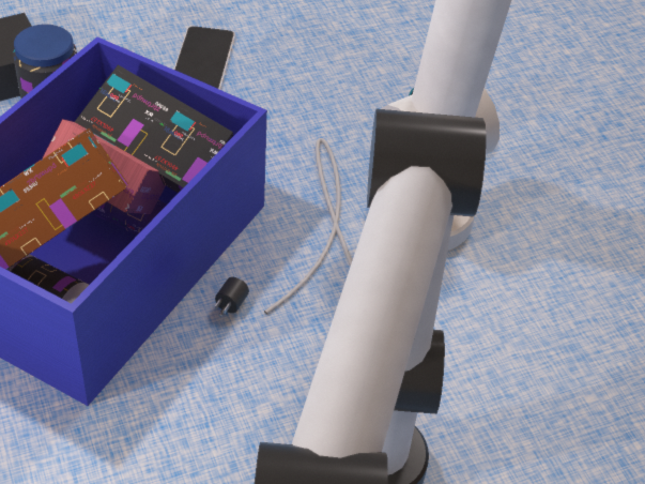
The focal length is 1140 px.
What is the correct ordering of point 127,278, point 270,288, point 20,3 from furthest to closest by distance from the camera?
point 20,3 > point 270,288 > point 127,278

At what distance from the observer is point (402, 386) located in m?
1.092

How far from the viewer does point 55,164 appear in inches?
49.59

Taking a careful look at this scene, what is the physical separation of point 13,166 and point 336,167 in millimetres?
435

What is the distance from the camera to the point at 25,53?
150.5cm

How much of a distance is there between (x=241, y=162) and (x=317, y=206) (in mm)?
172

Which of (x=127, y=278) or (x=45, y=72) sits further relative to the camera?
(x=45, y=72)

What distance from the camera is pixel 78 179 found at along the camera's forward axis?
1.265 m

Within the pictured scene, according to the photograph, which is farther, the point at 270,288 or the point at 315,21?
the point at 315,21

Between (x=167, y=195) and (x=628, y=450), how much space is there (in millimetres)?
674

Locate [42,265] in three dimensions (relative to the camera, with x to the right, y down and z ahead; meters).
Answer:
(-0.332, 0.027, 1.349)

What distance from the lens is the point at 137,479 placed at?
1.241 metres

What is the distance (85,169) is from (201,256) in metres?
0.211

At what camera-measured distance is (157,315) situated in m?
1.368

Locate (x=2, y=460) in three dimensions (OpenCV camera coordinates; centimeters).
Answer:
(-34.9, 23.9, 124.6)

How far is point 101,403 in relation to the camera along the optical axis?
1304 millimetres

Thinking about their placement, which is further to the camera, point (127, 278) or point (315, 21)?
point (315, 21)

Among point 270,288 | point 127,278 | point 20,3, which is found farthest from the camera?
point 20,3

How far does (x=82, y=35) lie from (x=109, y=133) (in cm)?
41.2

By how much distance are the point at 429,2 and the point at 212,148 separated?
0.631m

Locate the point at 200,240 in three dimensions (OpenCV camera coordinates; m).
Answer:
(-0.149, -0.002, 1.389)

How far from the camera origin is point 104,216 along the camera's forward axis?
1.465 m

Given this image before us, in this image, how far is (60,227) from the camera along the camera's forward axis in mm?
1270
